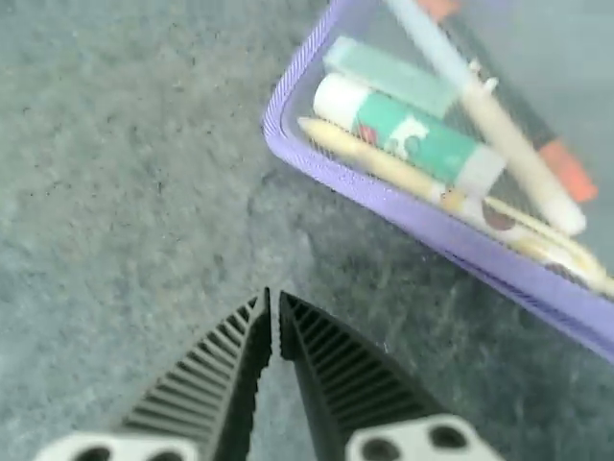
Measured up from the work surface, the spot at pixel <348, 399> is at 0.082 m.
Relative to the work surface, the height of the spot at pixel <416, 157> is 0.017 m.
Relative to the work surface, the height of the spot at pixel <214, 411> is 0.092 m.
